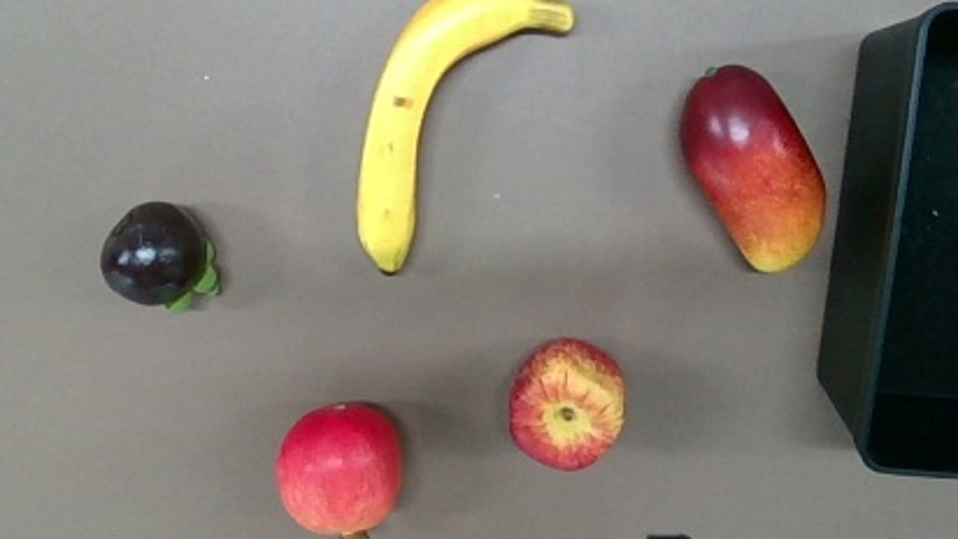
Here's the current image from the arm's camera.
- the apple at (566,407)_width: 6.5 cm
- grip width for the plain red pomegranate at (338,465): 7.3 cm
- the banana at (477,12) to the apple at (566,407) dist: 22.8 cm
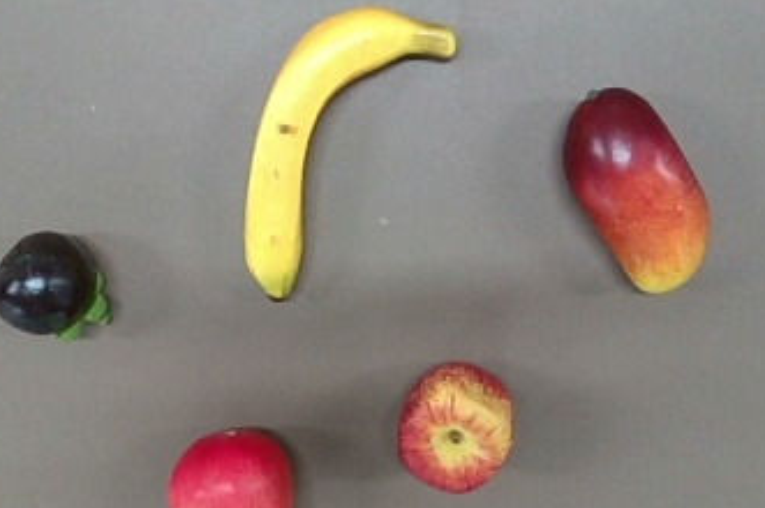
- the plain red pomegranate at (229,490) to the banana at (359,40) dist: 27.1 cm
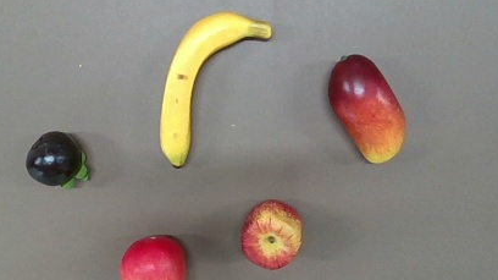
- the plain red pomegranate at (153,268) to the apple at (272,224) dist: 14.2 cm
